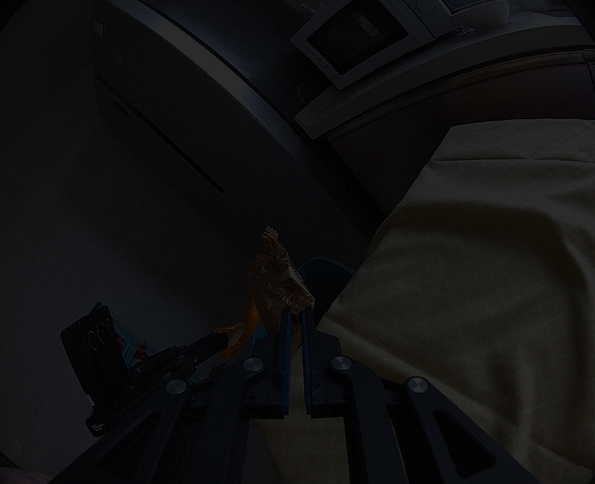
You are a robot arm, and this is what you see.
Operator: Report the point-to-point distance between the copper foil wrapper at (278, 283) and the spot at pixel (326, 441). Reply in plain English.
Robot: About 12.2 cm.
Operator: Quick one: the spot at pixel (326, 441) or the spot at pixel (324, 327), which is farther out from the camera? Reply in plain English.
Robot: The spot at pixel (324, 327) is farther.
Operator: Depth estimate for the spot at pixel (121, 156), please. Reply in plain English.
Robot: Depth: 111.6 cm.
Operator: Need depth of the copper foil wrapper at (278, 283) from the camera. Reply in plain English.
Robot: That's 14.8 cm.
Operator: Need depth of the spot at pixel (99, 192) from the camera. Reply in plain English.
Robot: Around 104.7 cm.
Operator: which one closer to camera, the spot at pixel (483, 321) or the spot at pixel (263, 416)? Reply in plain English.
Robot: Should be the spot at pixel (263, 416).
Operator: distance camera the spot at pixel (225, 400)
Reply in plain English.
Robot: Close to 5.7 cm.
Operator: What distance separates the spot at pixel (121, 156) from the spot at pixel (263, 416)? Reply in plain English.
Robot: 157.4 cm or so.
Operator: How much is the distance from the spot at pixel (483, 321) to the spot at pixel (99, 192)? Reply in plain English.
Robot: It's about 158.6 cm.
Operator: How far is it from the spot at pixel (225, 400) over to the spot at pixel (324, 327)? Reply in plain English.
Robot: 16.9 cm or so.
